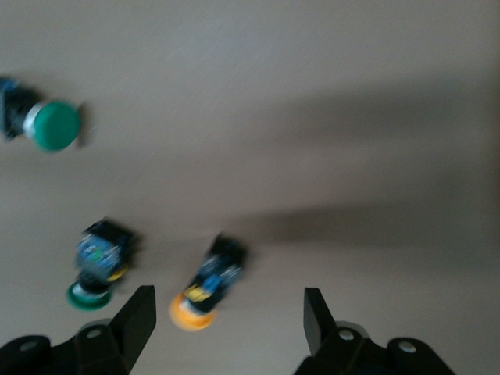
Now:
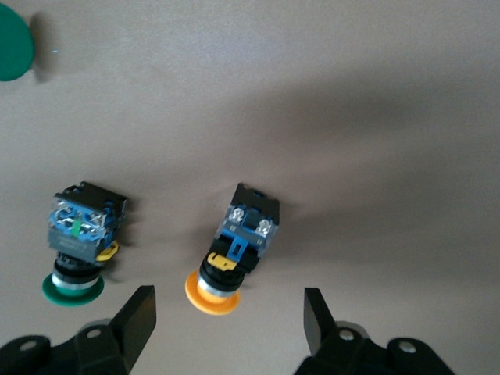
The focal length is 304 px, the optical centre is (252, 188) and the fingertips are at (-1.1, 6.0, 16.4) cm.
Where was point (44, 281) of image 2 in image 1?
[67, 291]
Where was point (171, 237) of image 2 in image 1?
[167, 264]
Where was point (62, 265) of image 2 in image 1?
[82, 280]
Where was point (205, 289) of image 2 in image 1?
[186, 311]
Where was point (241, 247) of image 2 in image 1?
[214, 284]
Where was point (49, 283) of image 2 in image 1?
[71, 293]
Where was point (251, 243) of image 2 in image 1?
[223, 280]
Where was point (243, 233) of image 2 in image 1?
[216, 273]
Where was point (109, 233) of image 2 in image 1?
[121, 259]
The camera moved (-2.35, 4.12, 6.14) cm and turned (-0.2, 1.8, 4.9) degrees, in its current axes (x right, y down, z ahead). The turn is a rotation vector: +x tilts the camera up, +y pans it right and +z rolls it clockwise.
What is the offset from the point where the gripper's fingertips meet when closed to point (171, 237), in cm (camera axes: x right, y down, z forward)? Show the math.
Same point in image 1: (167, 264)
Lens distortion: small
Corrected for the turn = (167, 264) rotated by (0.2, -1.8, -4.9) degrees = (164, 271)
Shift in y = 271 - 237 = 34 px
Pixels from centre = 271 - 188 = 83 px
Depth = (focal length · move down - pixels from centre · move ahead) / shift = (304 · 4.12 - 83 · 6.14) / 34 = (1252.48 - 509.62) / 34 = 742.86 / 34 = 21.8 cm
Right of the camera = (x - centre x) · depth / focal length = (171 - 252) · 21.8 / 304 = -5.8 cm
Down from the camera = (y - centre y) · depth / focal length = (237 - 188) · 21.8 / 304 = 3.5 cm
Offset = (right, down, depth) - fingertips = (-5.8, 3.5, 21.8) - (-1.1, 6.0, 16.4) = (-4.7, -2.5, 5.4) cm
If I closed now, would that point be between the fingertips? no
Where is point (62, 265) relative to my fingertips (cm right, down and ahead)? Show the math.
Same point in image 1: (82, 280)
Lens distortion: small
Corrected for the turn = (82, 280) rotated by (0.2, -1.8, -4.9) degrees = (78, 295)
Shift in y = 295 - 265 = 30 px
Pixels from centre = 295 - 188 = 107 px
Depth = (focal length · move down - pixels from centre · move ahead) / shift = (304 · 4.12 - 107 · 6.14) / 30 = (1252.48 - 656.98) / 30 = 595.5 / 30 = 19.9 cm
Right of the camera ≈ -12.7 cm
Down from the camera ≈ 5.1 cm
Offset = (right, down, depth) - fingertips = (-12.7, 5.1, 19.9) - (-1.1, 6.0, 16.4) = (-11.6, -0.9, 3.5) cm
If I closed now, would that point be between the fingertips? no
